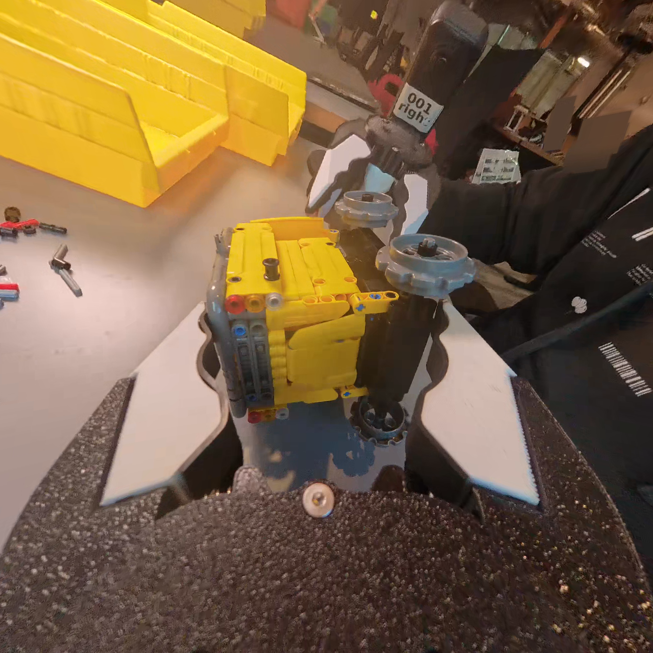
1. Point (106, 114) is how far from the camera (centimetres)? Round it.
Depth: 21 centimetres.
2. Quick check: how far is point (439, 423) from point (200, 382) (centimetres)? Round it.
It comes to 7 centimetres.
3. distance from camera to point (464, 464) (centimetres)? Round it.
About 6 centimetres from the camera.
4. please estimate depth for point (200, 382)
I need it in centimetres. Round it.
I'd say 8 centimetres.
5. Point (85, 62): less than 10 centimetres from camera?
nope
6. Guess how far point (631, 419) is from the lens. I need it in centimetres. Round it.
20 centimetres.
